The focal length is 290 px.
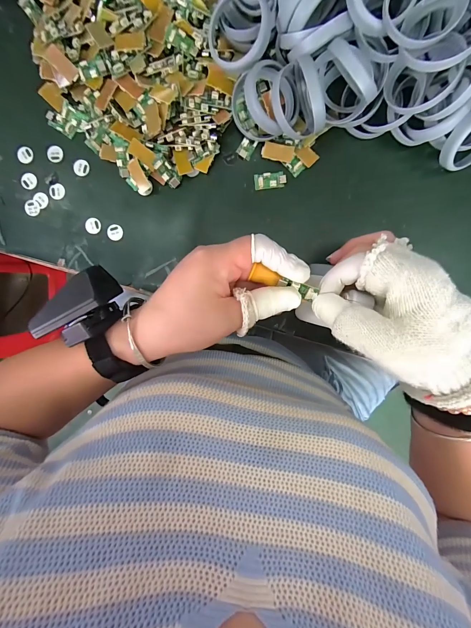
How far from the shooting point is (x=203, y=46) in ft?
0.924

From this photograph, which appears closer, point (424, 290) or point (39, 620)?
point (39, 620)

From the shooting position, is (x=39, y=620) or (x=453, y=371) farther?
(x=453, y=371)

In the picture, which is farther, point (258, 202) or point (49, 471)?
point (258, 202)

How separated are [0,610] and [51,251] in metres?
0.297

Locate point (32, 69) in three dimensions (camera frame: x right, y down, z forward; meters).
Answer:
(-0.219, -0.264, 0.308)

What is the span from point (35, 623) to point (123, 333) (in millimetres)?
151

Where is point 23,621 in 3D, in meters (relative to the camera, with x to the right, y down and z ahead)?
(-0.091, 0.132, 0.123)

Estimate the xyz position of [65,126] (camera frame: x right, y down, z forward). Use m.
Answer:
(-0.184, -0.203, 0.309)

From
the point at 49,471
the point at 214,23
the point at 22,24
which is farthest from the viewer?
the point at 22,24

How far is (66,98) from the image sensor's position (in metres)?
0.304

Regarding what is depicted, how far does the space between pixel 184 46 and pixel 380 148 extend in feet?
0.735

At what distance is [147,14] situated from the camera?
28.1 centimetres

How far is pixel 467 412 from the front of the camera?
20.0 centimetres

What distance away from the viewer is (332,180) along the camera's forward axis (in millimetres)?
302

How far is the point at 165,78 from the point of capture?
0.288m

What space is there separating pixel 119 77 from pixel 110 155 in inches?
2.92

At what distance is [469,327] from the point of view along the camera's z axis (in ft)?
0.607

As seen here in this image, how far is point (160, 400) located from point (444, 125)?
340 mm

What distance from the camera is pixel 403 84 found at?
0.275 m

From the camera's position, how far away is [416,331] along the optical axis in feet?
0.607

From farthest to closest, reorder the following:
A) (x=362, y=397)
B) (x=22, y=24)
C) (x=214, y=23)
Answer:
(x=362, y=397) → (x=22, y=24) → (x=214, y=23)

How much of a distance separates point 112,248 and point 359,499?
1.033 ft
